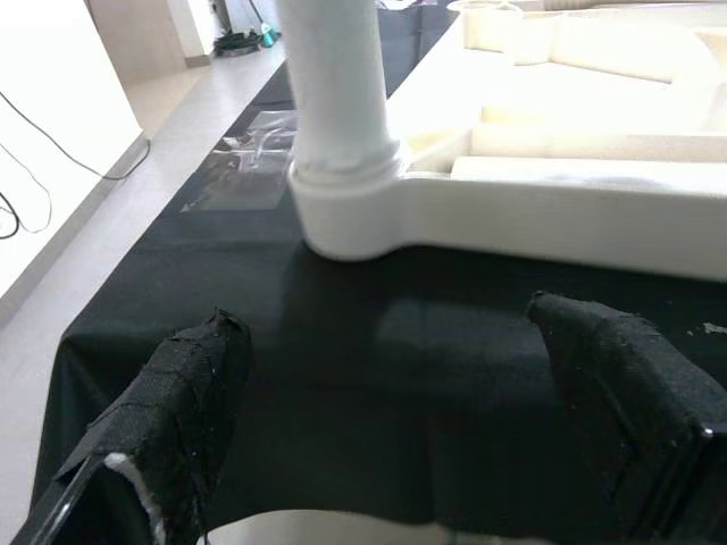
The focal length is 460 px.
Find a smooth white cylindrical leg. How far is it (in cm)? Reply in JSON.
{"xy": [344, 144], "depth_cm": 20.2}
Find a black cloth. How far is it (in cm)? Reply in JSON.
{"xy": [400, 402], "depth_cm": 19.0}
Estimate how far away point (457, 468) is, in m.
0.200
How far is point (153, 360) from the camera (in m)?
0.075
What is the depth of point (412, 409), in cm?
19.0
